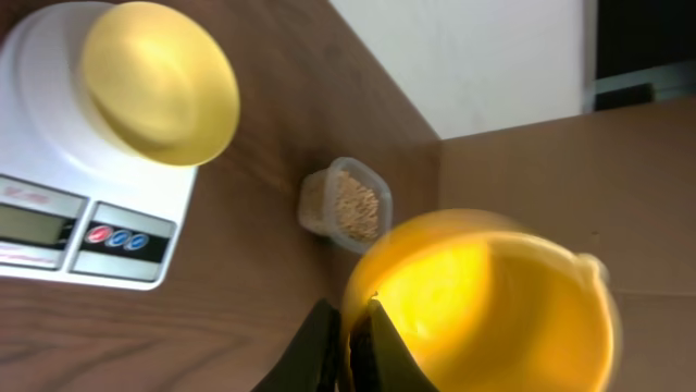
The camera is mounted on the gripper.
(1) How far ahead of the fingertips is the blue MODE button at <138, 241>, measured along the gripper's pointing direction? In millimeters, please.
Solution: 177 millimeters.
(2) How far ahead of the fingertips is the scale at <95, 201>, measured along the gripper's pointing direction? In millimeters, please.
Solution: 167 millimeters.
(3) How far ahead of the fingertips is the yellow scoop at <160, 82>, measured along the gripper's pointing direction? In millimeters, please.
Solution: 233 millimeters.
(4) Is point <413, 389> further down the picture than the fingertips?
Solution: Yes.
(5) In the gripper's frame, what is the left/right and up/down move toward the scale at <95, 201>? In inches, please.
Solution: 7.7 inches to the left, 1.9 inches down.
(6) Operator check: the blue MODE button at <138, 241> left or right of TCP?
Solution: Left.
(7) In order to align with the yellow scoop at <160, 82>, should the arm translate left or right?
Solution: Left.
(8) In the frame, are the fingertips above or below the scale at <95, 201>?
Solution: Below.
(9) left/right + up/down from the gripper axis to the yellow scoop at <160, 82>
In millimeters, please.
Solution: 159 millimeters to the left, 29 millimeters up.
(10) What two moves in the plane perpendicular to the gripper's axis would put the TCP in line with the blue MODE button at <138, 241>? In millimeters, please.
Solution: 178 millimeters to the left, 91 millimeters down.
